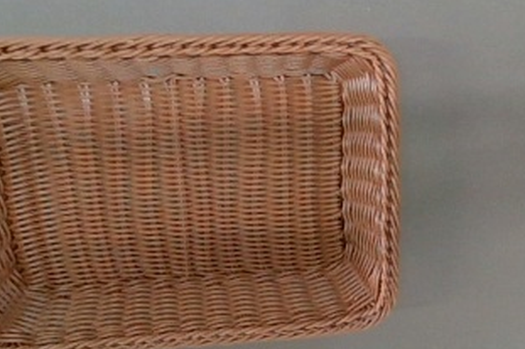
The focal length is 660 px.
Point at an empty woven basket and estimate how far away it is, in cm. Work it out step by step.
Pixel: (147, 198)
Edges: (147, 37), (158, 347)
Apparent size = √((158 - 147)² + (347 - 37)²) = 310 px
Real size ≈ 23.9 cm
Depth = focal length · real size / apparent size = 660 · 23.9 / 310 = 50.9 cm
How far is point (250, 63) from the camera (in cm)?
49.1
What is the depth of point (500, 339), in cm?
63.4
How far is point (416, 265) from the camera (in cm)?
59.7
